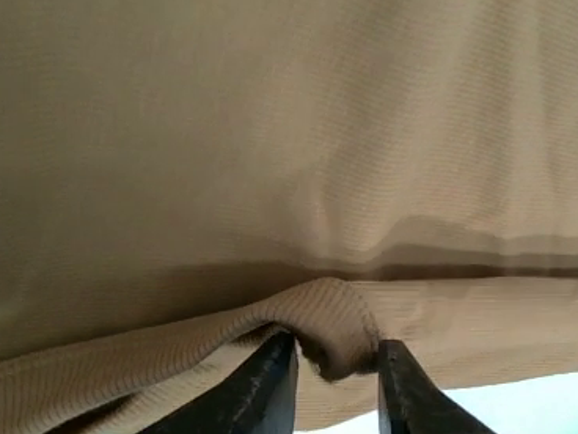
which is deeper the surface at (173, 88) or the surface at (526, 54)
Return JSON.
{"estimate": "surface at (526, 54)"}
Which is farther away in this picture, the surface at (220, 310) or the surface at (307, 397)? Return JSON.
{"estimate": "surface at (307, 397)"}
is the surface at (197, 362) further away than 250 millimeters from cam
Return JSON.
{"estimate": false}
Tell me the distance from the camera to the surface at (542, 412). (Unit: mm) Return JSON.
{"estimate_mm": 327}
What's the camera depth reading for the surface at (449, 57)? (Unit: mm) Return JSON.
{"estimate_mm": 150}
